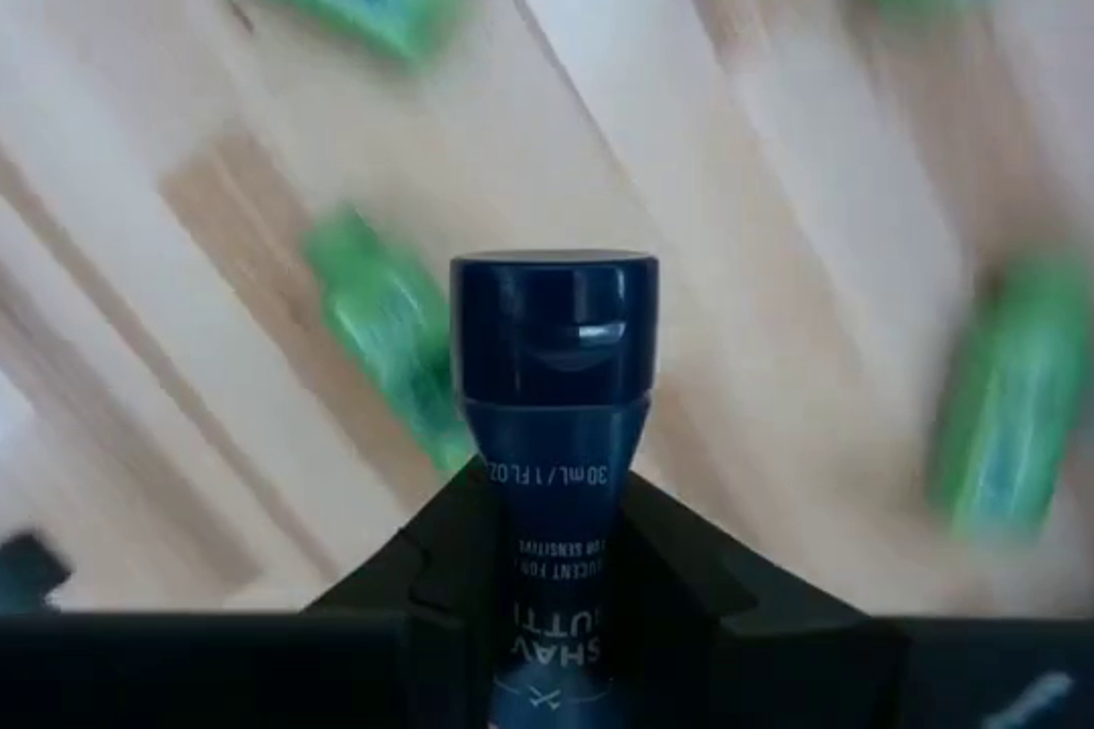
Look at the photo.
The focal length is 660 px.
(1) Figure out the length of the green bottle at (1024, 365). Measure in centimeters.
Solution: 10.2 cm
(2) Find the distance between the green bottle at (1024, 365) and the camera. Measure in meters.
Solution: 0.216 m
